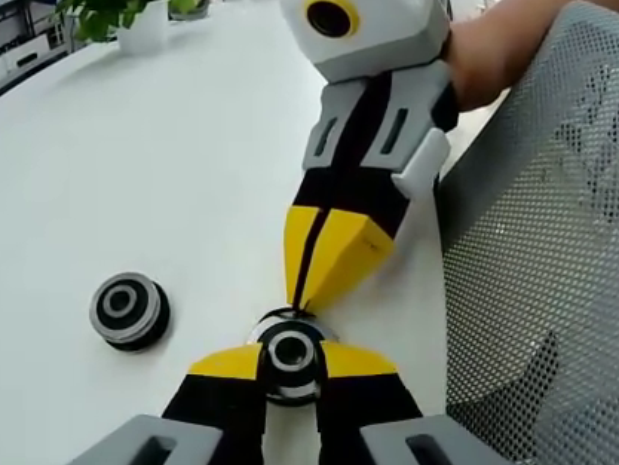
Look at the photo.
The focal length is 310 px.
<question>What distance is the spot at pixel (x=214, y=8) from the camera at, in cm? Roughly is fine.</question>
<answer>around 119 centimetres</answer>
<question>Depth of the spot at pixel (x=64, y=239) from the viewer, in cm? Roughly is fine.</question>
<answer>around 19 centimetres</answer>
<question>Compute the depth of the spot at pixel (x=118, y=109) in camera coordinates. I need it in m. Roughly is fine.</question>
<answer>around 0.35 metres</answer>
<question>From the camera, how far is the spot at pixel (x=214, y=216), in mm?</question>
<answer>around 209 millimetres</answer>
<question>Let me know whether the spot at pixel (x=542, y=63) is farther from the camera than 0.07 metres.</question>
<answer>yes</answer>
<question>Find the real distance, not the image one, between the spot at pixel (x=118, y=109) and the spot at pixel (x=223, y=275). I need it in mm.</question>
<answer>around 338 millimetres</answer>
